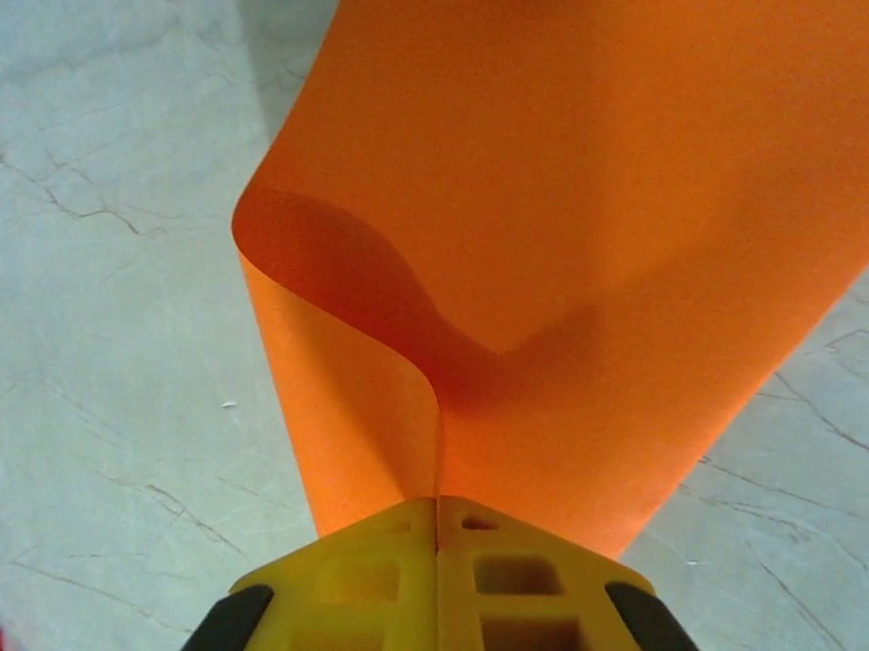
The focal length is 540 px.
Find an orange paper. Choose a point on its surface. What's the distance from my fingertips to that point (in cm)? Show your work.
Where the fingertips would meet: pixel (437, 528), depth: about 9.3 cm
Orange paper: pixel (538, 231), depth: about 7.8 cm
Ahead = object depth - fingertip depth = 7.8 - 9.3 = -1.5 cm
Right of the fingertips: about 1.4 cm
Down from the fingertips: about -4.9 cm
Straight-line distance = sqrt(ahead^2 + right^2 + down^2) = sqrt((-1.5)^2 + 1.4^2 + (-4.9)^2) = 5.3 cm
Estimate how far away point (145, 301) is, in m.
0.13
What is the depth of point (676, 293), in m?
0.07
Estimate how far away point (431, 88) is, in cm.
7.7
